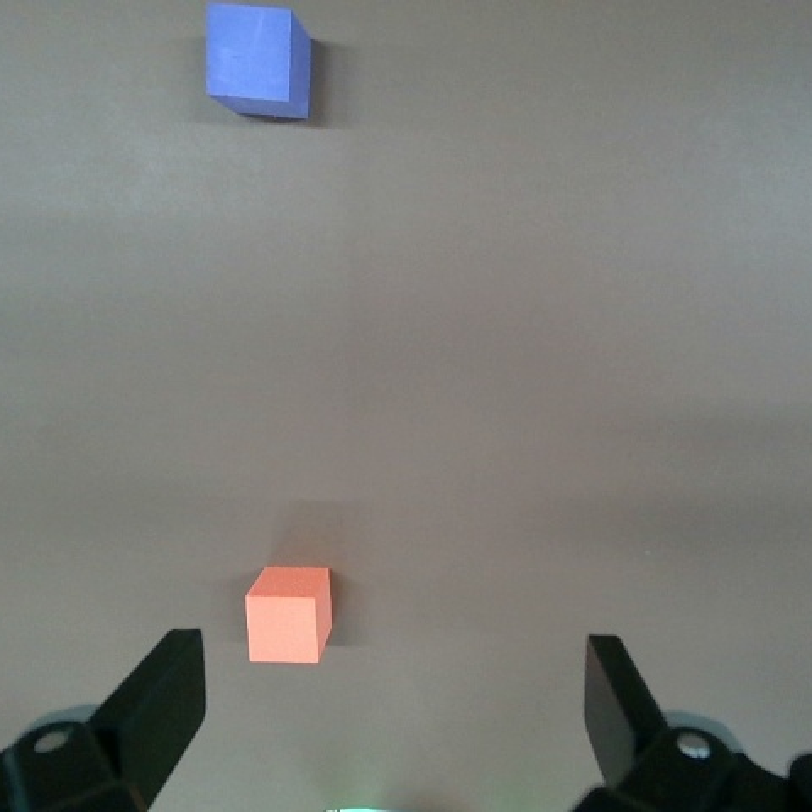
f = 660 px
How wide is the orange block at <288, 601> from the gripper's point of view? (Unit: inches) approx. 2.9 in
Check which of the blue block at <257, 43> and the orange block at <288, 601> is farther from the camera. the orange block
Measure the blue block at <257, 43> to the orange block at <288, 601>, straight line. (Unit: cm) approx. 43.2 cm
